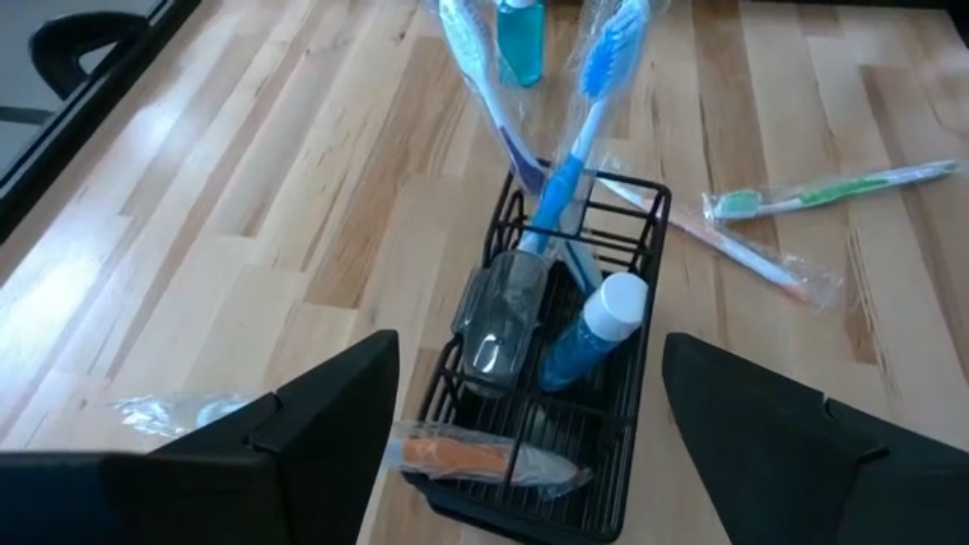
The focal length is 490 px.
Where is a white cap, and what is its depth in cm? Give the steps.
Location: (613, 309)
Edge pixels: (595, 334), (641, 280)
Apparent size = sqrt((641 - 595)^2 + (334 - 280)^2) = 71 px
Actual size: about 2.9 cm
Distance = focal length * actual size / apparent size = 490 * 2.9 / 71 = 20.0 cm
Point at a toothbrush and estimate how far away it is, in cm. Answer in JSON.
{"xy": [742, 205], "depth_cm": 32.2}
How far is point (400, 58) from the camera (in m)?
0.44
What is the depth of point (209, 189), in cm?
36.9
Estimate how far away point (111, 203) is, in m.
0.36
